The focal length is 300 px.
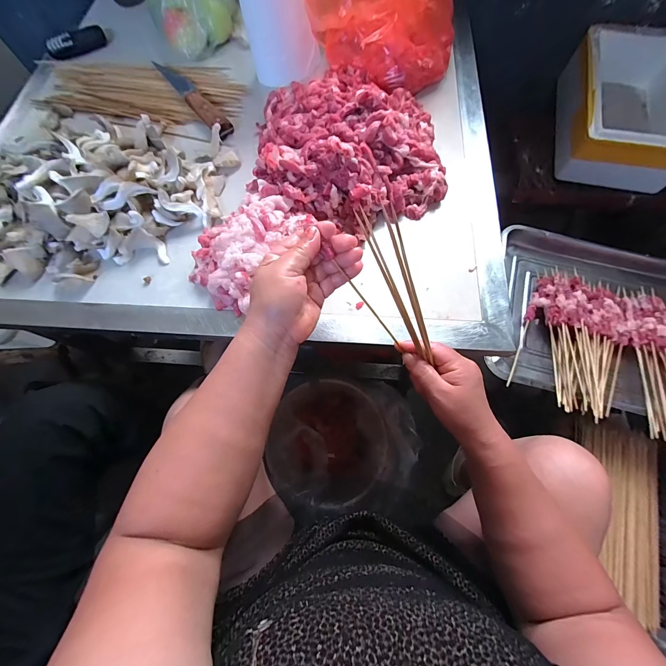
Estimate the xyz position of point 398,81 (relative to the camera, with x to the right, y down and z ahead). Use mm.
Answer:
(107, -413, 488)

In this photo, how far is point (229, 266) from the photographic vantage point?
1.227ft

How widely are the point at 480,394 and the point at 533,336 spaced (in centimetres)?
35.1

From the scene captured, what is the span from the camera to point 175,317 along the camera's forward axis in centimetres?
39.8

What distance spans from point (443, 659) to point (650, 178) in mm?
959

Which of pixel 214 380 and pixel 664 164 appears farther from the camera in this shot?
pixel 664 164

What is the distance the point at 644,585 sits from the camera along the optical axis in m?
0.481

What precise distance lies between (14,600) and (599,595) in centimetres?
65.6

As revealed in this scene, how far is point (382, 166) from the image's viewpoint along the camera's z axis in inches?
16.11

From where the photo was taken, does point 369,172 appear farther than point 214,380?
Yes

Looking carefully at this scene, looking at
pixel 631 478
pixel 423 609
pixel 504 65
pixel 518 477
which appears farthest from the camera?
pixel 504 65

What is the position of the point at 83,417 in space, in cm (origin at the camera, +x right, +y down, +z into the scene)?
(-33.7, 11.4, 40.1)

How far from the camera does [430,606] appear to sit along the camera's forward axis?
0.784 feet

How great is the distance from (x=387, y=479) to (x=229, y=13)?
936 millimetres

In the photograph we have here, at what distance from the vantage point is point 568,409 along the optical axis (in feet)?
1.546

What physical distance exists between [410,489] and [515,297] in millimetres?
444

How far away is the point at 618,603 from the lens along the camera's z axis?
273 mm

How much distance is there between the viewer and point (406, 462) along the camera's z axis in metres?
0.555

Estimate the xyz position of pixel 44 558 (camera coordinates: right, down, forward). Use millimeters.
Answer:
(-382, 299, 393)

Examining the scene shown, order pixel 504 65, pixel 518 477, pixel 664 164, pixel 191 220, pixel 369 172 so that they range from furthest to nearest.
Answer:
1. pixel 504 65
2. pixel 664 164
3. pixel 191 220
4. pixel 369 172
5. pixel 518 477

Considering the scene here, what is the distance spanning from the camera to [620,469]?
0.539 metres

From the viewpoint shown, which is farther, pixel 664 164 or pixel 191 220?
pixel 664 164
